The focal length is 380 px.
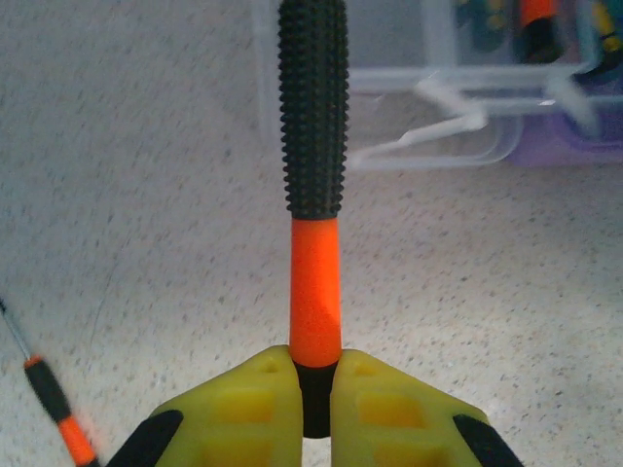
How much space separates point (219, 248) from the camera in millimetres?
268

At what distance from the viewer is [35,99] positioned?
0.874 feet

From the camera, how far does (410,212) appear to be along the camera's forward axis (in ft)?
0.915

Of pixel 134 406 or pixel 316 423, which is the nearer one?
pixel 316 423

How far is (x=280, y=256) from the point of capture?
0.888 ft

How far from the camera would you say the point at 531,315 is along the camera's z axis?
0.280 meters

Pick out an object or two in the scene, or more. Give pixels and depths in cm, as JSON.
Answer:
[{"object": "screwdriver", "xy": [313, 146], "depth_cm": 7.1}]

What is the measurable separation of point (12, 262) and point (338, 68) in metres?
0.288

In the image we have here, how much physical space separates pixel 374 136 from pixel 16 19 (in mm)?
270

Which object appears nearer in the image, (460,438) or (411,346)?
(460,438)

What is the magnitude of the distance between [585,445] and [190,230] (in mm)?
327

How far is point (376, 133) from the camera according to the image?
0.281 metres

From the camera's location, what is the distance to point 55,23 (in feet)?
0.888

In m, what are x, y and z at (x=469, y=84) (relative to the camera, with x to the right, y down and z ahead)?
(0.068, -0.064, 0.160)

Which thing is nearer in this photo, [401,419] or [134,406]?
[401,419]

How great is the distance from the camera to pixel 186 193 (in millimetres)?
269

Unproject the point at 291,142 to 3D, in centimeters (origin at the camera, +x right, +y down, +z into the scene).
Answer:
(-0.4, -1.7, 7.2)

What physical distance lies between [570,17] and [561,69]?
0.107ft
